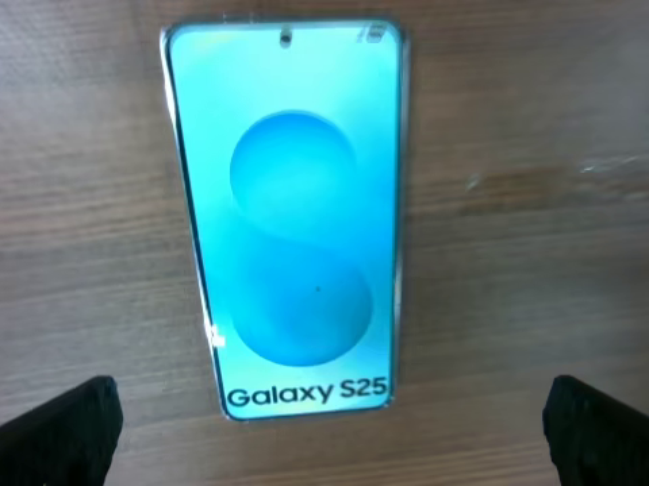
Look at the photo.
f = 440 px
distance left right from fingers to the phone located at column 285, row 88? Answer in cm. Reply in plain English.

My estimate is 1.4 centimeters to the left.

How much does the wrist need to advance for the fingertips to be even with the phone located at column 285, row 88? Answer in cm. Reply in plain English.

That'd be 6.5 centimeters.

